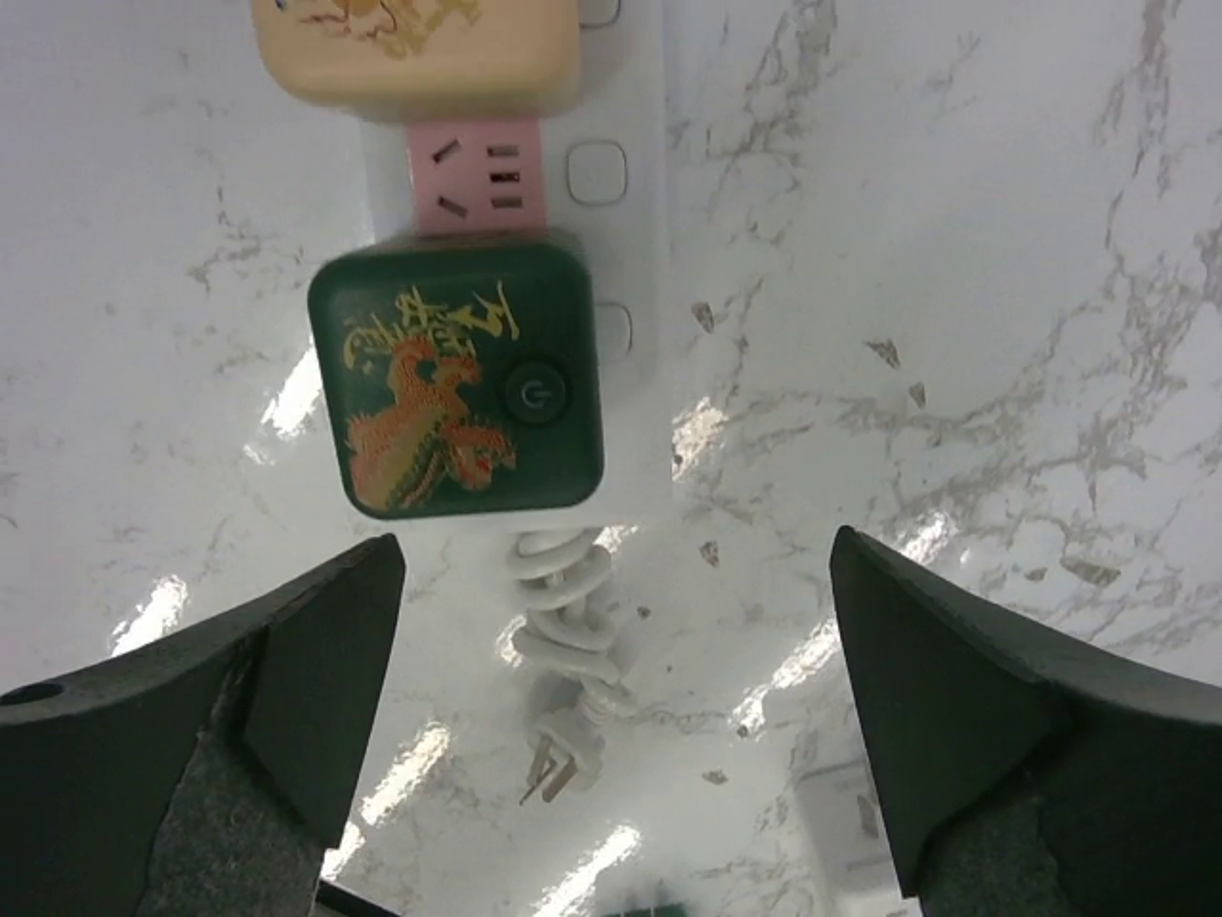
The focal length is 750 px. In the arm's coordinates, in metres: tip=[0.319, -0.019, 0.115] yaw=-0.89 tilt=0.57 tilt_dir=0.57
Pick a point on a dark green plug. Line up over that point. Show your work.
Dark green plug: at (459, 377)
Going straight down, the gripper lands at: (593, 419)
Offset right in the image: about -0.031 m
Offset up in the image: about 0.034 m
Image right, in the arm's axes = (cos(yaw), sin(yaw)) = (cos(-0.89), sin(-0.89)) = (0.629, -0.777)
Image up, in the arm's axes = (-sin(yaw), cos(yaw)) = (0.777, 0.629)
Move = offset right * image right + offset up * image up = -0.031 * (0.629, -0.777) + 0.034 * (0.777, 0.629) = (0.007, 0.045) m
New position = tip + move = (0.319, -0.019) + (0.007, 0.045) = (0.326, 0.026) m
Length of the move = sqrt(0.007^2 + 0.045^2) = 0.046 m
Lined up already (within 0.02 m)? 0.046 >= 0.02, so no
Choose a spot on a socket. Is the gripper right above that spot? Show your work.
Socket: at (623, 249)
Going straight down, the gripper lands at: (593, 419)
Offset right in the image: about 0.008 m
Offset up in the image: about 0.055 m
Image right, in the arm's axes = (cos(yaw), sin(yaw)) = (cos(-0.89), sin(-0.89)) = (0.629, -0.777)
Image up, in the arm's axes = (-sin(yaw), cos(yaw)) = (0.777, 0.629)
Move = offset right * image right + offset up * image up = 0.008 * (0.629, -0.777) + 0.055 * (0.777, 0.629) = (0.048, 0.028) m
New position = tip + move = (0.319, -0.019) + (0.048, 0.028) = (0.367, 0.009) m
Length of the move = sqrt(0.048^2 + 0.028^2) = 0.056 m
Lined up (within 0.02 m)? 0.056 >= 0.02, so no
